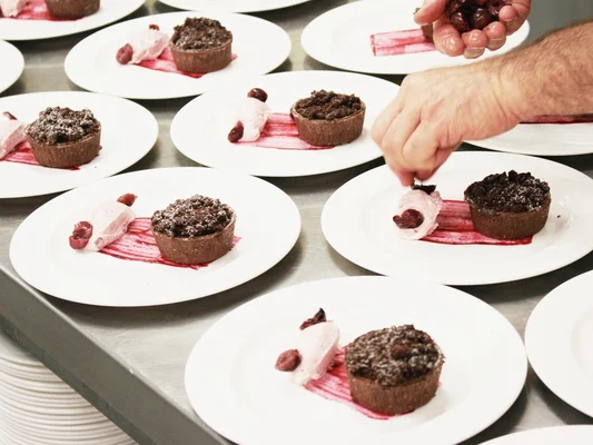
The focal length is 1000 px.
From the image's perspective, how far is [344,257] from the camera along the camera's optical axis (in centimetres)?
207

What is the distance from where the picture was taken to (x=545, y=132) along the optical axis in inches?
96.0

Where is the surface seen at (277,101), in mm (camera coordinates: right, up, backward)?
(-53, 337, -2792)

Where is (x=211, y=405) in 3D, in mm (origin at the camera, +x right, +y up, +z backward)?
(-136, -294, -1605)

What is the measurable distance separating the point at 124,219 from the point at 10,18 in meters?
1.57

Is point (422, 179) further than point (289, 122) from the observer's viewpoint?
No

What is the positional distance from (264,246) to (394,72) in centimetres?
101

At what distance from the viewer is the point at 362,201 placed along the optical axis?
2205 millimetres

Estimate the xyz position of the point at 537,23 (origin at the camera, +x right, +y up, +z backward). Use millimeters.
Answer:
(818, 673, -3377)

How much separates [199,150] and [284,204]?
412 millimetres

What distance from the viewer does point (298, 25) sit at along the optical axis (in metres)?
3.37

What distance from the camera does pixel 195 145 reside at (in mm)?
2554

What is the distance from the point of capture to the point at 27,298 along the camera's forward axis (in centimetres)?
208

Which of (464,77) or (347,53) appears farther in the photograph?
(347,53)

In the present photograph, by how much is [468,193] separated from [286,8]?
1605 mm

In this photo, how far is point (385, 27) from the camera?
3237 millimetres

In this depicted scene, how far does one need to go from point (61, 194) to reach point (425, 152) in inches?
37.1

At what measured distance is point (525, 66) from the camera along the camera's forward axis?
1.93 m

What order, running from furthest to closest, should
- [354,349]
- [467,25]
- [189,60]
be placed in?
[189,60] → [467,25] → [354,349]

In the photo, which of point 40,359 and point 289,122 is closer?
point 40,359

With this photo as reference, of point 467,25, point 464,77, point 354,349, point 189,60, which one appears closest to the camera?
point 354,349

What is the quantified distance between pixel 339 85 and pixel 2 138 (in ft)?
3.06

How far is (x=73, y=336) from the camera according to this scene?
1.96 meters
